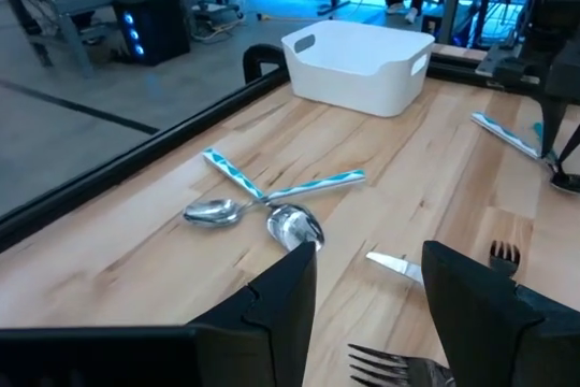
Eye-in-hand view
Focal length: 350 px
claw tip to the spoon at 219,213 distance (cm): 24
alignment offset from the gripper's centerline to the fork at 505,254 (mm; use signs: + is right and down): (125, 85)
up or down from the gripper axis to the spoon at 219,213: down
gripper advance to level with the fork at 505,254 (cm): 15
